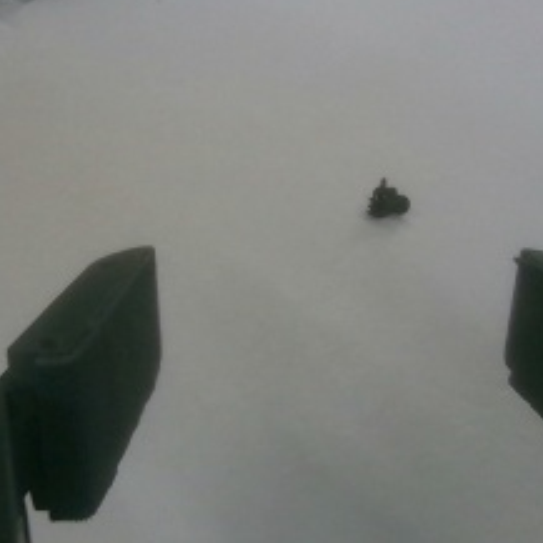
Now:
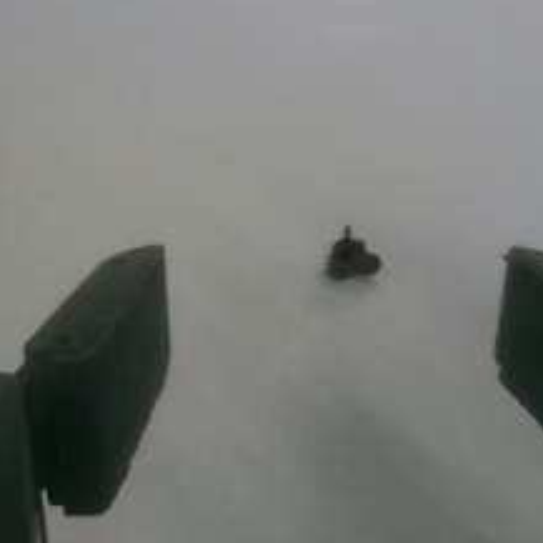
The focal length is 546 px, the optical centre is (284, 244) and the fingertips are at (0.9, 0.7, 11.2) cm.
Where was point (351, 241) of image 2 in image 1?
[386, 188]
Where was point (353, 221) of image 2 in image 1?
[386, 176]
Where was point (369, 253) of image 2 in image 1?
[400, 196]
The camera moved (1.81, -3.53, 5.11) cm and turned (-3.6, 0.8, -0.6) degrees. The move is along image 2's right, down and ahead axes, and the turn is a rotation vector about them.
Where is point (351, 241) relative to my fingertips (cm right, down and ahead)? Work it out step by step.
In image 1: (386, 188)
Lens distortion: small
Corrected for the turn = (386, 188) rotated by (3.6, -0.8, 0.6) degrees = (380, 154)
Shift in y = 154 - 241 = -87 px
Pixels from centre = 154 - 244 = -90 px
Depth = (focal length × move down - pixels from centre × move ahead) / shift = (546 × (-3.53) - (-90) × 5.11) / (-87) = (-1927.38 - (-459.9)) / (-87) = -1467.48 / (-87) = 16.9 cm
Right of the camera = (x - centre x) × depth / focal length = (351 - 284) × 16.9 / 546 = 2.1 cm
Down from the camera = (y - centre y) × depth / focal length = (241 - 244) × 16.9 / 546 = -0.1 cm
Offset = (right, down, depth) - fingertips = (2.1, -0.1, 16.9) - (0.9, 0.7, 11.2) = (1.2, -0.8, 5.7) cm
Between the fingers? no
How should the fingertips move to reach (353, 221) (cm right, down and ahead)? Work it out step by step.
In image 1: (386, 176)
Lens distortion: small
Corrected for the turn = (386, 176) rotated by (3.6, -0.8, 0.6) degrees = (380, 142)
Shift in y = 142 - 221 = -79 px
Pixels from centre = 142 - 244 = -102 px
Depth = (focal length × move down - pixels from centre × move ahead) / shift = (546 × (-3.53) - (-102) × 5.11) / (-79) = (-1927.38 - (-521.22)) / (-79) = -1406.16 / (-79) = 17.8 cm
Right of the camera = (x - centre x) × depth / focal length = (353 - 284) × 17.8 / 546 = 2.2 cm
Down from the camera = (y - centre y) × depth / focal length = (221 - 244) × 17.8 / 546 = -0.7 cm
Offset = (right, down, depth) - fingertips = (2.2, -0.7, 17.8) - (0.9, 0.7, 11.2) = (1.3, -1.4, 6.6) cm
Between the fingers? no
